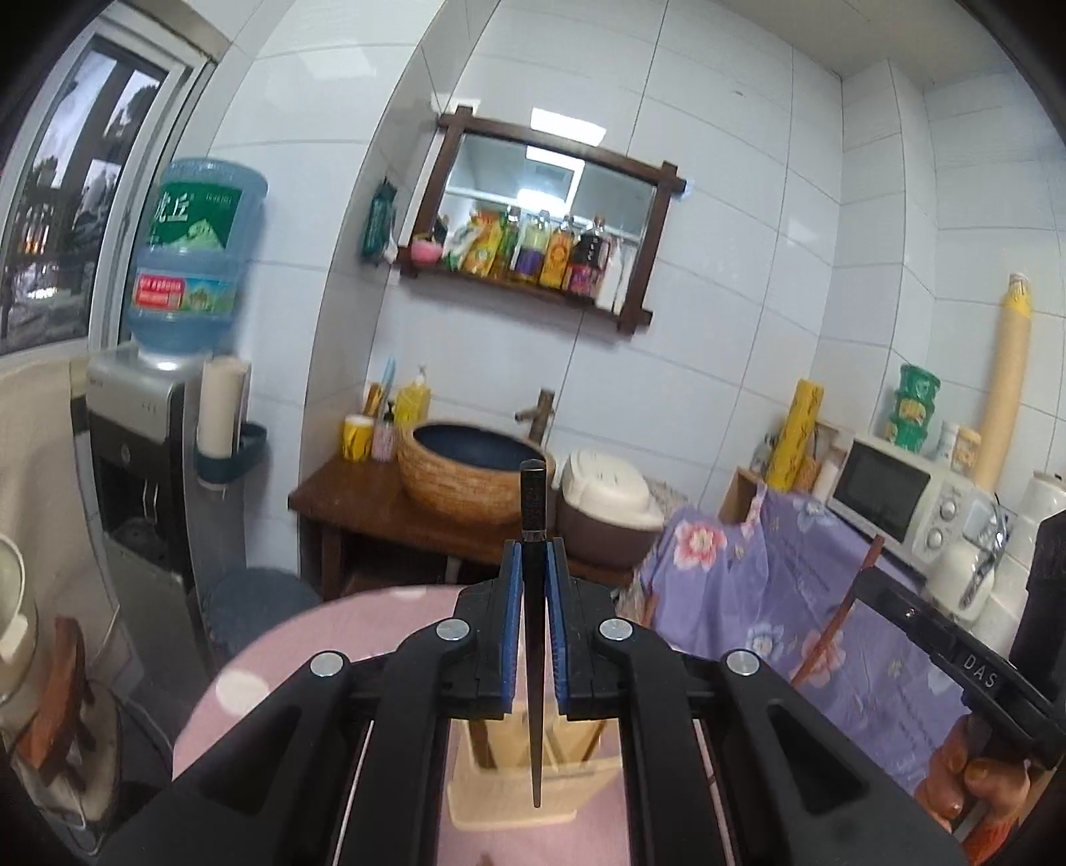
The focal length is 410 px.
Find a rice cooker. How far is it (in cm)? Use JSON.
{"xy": [608, 518], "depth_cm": 79.9}
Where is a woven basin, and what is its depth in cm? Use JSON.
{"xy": [460, 470], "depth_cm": 81.7}
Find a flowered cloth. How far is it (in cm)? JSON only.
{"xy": [760, 584], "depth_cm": 94.0}
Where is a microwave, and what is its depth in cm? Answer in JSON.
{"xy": [879, 488], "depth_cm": 78.8}
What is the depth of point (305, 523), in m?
0.88
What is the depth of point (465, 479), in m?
0.82
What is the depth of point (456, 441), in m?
1.10
